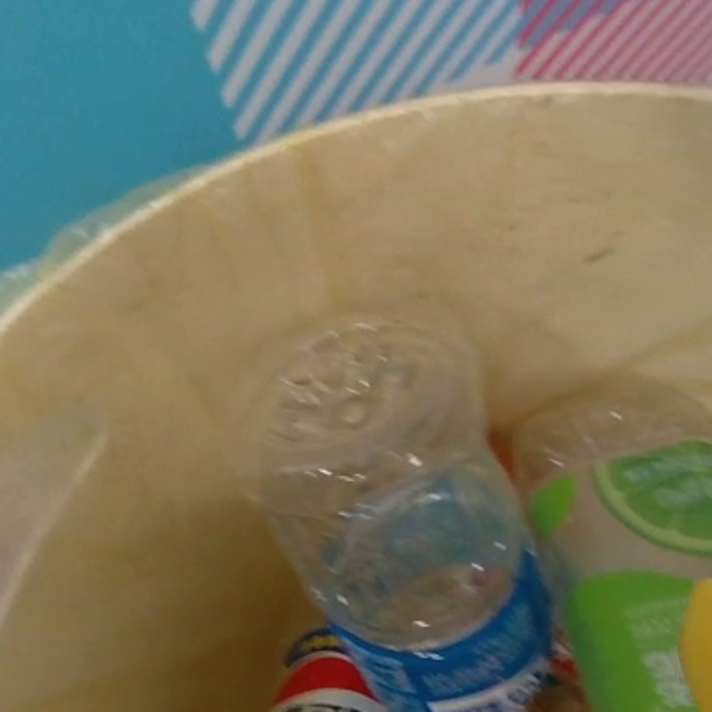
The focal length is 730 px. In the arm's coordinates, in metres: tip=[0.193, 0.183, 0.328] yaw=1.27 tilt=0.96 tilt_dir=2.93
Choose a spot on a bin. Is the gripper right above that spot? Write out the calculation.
Bin: at (711, 240)
Spot straight below the gripper: (373, 682)
Offset right in the picture ~ 0.088 m
Offset up in the picture ~ 0.088 m
Picture right, in the arm's axes = (cos(yaw), sin(yaw)) = (cos(1.27), sin(1.27)) = (0.296, 0.955)
Picture up, in the arm's axes = (-sin(yaw), cos(yaw)) = (-0.955, 0.296)
Move = offset right * picture right + offset up * picture up = 0.088 * (0.296, 0.955) + 0.088 * (-0.955, 0.296) = (-0.058, 0.110) m
New position = tip + move = (0.193, 0.183) + (-0.058, 0.110) = (0.135, 0.293) m
Distance to move = sqrt((-0.058)**2 + 0.110**2) = 0.124 m
Lined up (within 0.02 m)? 0.124 >= 0.02, so no
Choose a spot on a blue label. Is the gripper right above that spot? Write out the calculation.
Blue label: at (471, 686)
Spot straight below the gripper: (373, 682)
Offset right in the picture ~ 0.027 m
Offset up in the picture ~ -0.001 m
Picture right, in the arm's axes = (cos(yaw), sin(yaw)) = (cos(1.27), sin(1.27)) = (0.296, 0.955)
Picture up, in the arm's axes = (-sin(yaw), cos(yaw)) = (-0.955, 0.296)
Move = offset right * picture right + offset up * picture up = 0.027 * (0.296, 0.955) + (-0.001) * (-0.955, 0.296) = (0.009, 0.025) m
New position = tip + move = (0.193, 0.183) + (0.009, 0.025) = (0.202, 0.208) m
Distance to move = sqrt(0.009**2 + 0.025**2) = 0.027 m
Lined up (within 0.02 m)? 0.027 >= 0.02, so no
